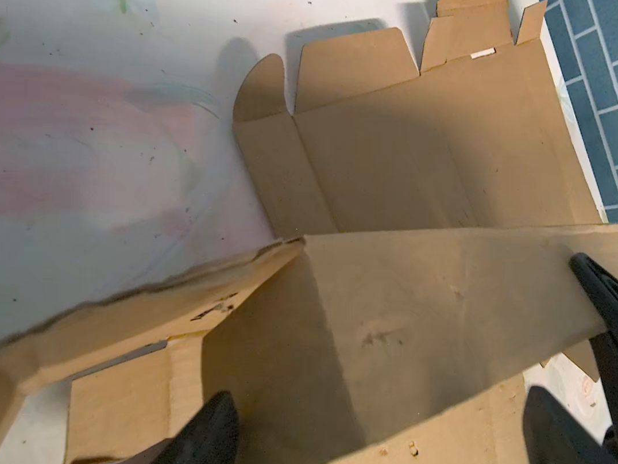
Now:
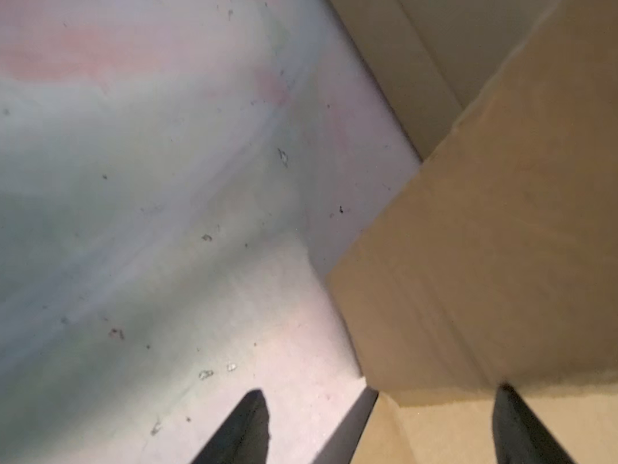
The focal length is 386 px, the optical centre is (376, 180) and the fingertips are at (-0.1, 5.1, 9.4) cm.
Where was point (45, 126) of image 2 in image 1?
out of view
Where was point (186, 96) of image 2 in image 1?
[99, 231]
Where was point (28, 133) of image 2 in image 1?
out of view
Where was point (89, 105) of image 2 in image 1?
[13, 238]
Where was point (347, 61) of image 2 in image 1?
[248, 200]
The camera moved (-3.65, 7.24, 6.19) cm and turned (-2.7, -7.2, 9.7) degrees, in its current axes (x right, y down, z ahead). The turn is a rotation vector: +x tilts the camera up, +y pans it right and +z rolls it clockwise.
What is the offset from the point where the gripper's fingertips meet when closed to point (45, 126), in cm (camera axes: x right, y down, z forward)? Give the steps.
Match in image 1: out of view, so can't triangulate
Depth ≈ 14.3 cm
Right of the camera = (x - centre x) × depth / focal length = (45 - 376) × 14.3 / 386 = -12.3 cm
Down from the camera = (y - centre y) × depth / focal length = (126 - 180) × 14.3 / 386 = -2.0 cm
Offset = (right, down, depth) - fingertips = (-12.3, -2.0, 14.3) - (-0.1, 5.1, 9.4) = (-12.2, -7.1, 4.9) cm
Between the fingers? no
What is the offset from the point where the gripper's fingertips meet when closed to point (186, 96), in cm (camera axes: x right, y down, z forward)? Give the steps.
Match in image 1: (99, 231)
Lens distortion: small, but non-square pixels can throw off triangulation
Depth ≈ 16.8 cm
Right of the camera ≈ -8.3 cm
Down from the camera ≈ -3.4 cm
Offset = (right, down, depth) - fingertips = (-8.3, -3.4, 16.8) - (-0.1, 5.1, 9.4) = (-8.2, -8.5, 7.4) cm
Between the fingers? no
